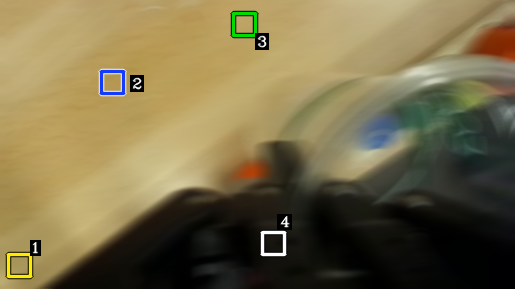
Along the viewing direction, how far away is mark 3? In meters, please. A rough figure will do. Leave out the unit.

0.35

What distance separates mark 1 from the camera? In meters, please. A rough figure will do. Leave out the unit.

0.37

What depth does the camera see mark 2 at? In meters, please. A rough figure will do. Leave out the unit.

0.34

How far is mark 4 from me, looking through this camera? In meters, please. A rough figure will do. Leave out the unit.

0.10

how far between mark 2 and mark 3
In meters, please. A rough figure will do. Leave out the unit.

0.11

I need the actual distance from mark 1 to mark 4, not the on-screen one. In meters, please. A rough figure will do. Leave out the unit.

0.36

